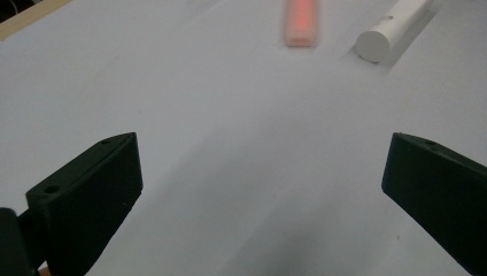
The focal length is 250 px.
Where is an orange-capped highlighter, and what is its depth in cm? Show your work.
Pixel: (301, 20)
Opposite edges: (286, 23), (316, 23)
Size in pixels = 316 − 286 = 30 px
Physical size ≈ 2.8 cm
Distance = focal length × physical size / size in pixels = 250 × 2.8 / 30 = 23.3 cm
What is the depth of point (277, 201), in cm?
15.8
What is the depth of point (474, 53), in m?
0.193
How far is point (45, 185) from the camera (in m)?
0.060
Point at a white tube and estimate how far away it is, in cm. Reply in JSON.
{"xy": [378, 39], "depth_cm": 19.1}
